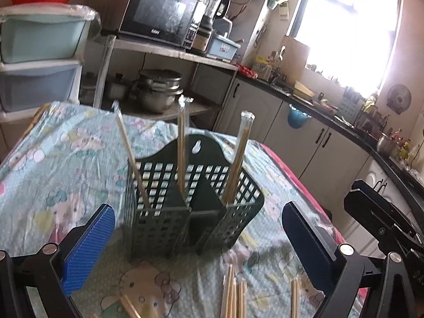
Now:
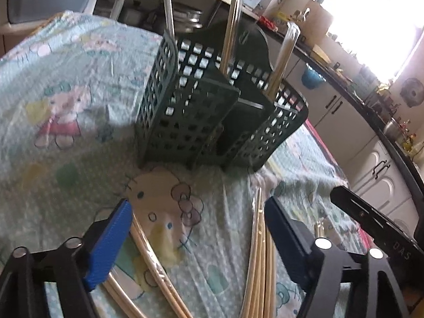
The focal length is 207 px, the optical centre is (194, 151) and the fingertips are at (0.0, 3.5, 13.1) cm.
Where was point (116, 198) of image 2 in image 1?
[114, 288]
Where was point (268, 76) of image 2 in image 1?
[227, 168]
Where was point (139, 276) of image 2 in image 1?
out of view
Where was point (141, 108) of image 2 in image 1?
[125, 212]
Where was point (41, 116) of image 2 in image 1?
[48, 226]
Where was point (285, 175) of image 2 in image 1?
[259, 244]
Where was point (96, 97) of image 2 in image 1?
[88, 205]
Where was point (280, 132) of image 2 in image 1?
[240, 220]
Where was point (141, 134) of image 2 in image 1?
[128, 235]
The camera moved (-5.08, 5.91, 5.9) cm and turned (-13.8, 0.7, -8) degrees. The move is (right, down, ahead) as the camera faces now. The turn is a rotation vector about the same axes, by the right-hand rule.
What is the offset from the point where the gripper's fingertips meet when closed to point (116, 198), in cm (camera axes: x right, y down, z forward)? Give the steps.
Match in image 1: (114, 288)
Lens distortion: too large to triangulate
Estimated depth ≈ 16.9 cm
Right of the camera ≈ -6.9 cm
Down from the camera ≈ 4.1 cm
From the fingertips = (right, down, depth) - fingertips = (-6.9, 4.1, 16.9) - (0.0, 3.5, 13.1) = (-6.9, 0.6, 3.8) cm
Between the fingers? no
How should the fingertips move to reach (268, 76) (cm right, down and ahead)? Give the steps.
Match in image 1: (227, 168)
Lens distortion: too large to triangulate
Estimated depth ≈ 25.1 cm
Right of the camera ≈ 9.8 cm
Down from the camera ≈ -10.1 cm
From the fingertips = (right, down, depth) - fingertips = (9.8, -10.1, 25.1) - (0.0, 3.5, 13.1) = (9.8, -13.6, 12.0) cm
Between the fingers? no
